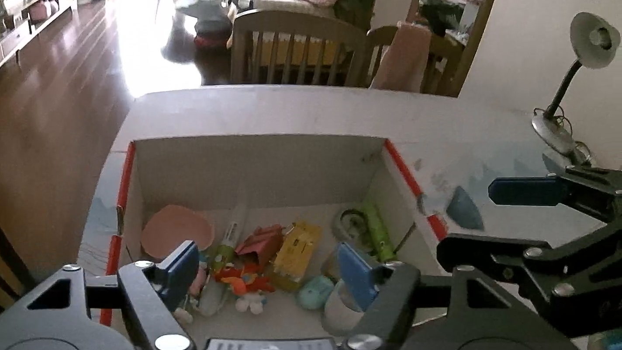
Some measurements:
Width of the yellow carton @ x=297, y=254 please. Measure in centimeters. 3.3 centimeters
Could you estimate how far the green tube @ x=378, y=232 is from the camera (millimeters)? 356 millimeters
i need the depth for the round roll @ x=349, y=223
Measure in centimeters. 38.3 centimeters
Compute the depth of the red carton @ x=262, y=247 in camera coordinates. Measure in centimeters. 32.2 centimeters
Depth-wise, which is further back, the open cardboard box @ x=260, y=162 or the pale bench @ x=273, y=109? the pale bench
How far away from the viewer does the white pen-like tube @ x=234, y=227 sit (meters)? 0.362 meters
